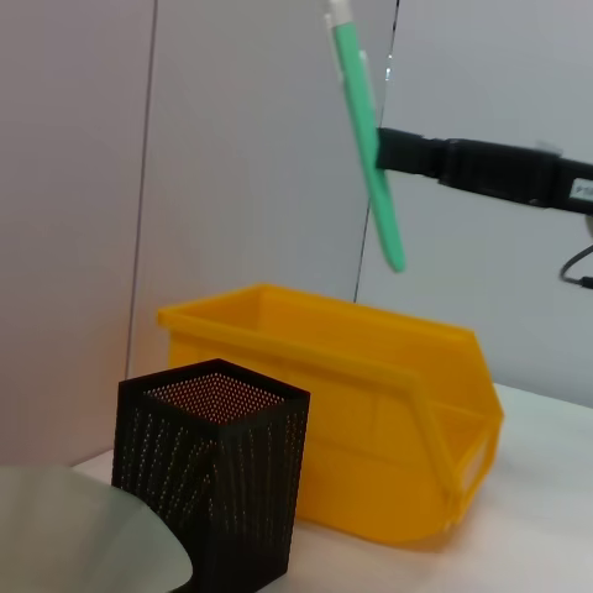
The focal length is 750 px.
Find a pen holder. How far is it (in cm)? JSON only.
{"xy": [210, 433], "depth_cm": 35.3}
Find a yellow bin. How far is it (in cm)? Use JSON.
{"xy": [404, 420], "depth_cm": 44.5}
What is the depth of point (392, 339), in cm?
57.5
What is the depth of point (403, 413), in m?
0.444
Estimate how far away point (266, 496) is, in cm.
39.6
